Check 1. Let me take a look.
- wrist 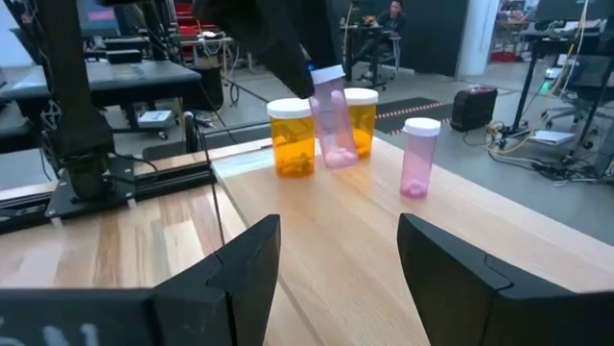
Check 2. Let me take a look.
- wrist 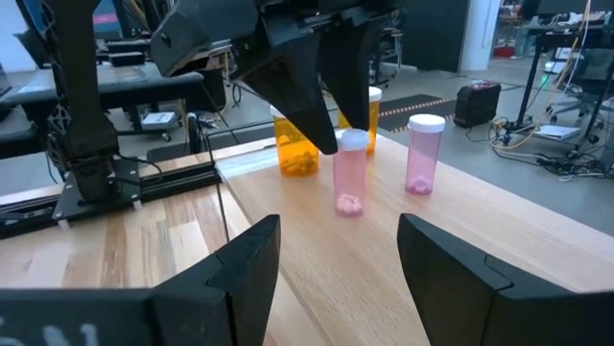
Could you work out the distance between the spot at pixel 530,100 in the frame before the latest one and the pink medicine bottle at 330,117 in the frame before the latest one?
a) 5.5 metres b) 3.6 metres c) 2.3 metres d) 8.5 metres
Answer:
b
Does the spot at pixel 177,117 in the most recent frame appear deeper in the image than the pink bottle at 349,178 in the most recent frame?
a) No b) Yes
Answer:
b
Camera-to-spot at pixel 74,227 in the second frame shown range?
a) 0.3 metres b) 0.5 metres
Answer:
b
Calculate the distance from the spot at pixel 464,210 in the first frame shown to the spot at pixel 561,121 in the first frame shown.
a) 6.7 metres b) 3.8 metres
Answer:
b
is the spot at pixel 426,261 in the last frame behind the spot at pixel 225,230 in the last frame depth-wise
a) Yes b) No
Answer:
b
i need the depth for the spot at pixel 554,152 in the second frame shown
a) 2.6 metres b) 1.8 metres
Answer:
a
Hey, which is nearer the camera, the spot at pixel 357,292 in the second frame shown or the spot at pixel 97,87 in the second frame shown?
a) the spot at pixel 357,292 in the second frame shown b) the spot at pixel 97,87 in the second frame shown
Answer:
a
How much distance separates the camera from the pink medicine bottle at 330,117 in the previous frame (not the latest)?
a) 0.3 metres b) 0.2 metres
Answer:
b
